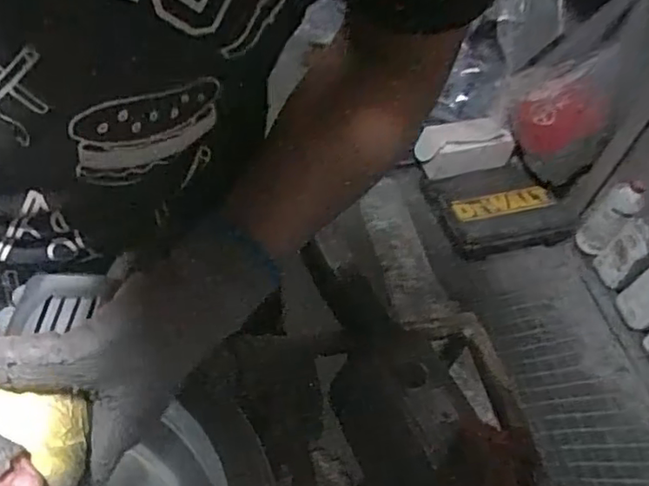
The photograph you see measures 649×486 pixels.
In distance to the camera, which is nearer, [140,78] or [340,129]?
[140,78]

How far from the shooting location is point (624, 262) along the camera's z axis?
140.3cm

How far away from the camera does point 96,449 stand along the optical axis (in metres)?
0.323

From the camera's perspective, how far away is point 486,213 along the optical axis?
4.973 feet

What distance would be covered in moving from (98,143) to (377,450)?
0.974 ft

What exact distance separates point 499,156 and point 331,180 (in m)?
1.244

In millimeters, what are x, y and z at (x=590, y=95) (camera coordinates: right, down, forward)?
(547, -298, 1382)

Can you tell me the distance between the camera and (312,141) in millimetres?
398

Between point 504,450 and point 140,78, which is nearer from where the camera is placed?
point 140,78

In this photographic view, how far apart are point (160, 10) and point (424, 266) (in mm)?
1305

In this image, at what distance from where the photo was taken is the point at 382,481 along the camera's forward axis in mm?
437

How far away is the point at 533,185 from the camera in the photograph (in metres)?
1.496

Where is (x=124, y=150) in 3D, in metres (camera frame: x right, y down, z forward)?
(-0.099, -0.044, 0.298)

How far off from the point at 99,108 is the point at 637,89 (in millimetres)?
1305

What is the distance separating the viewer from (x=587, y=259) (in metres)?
1.507

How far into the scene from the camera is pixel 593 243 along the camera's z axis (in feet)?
4.887

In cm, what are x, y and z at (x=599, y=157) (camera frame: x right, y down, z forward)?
(59.7, -17.9, 144.6)

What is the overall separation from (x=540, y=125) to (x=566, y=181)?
0.552 ft

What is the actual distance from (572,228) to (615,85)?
1.161ft

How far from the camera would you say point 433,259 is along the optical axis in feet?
4.961
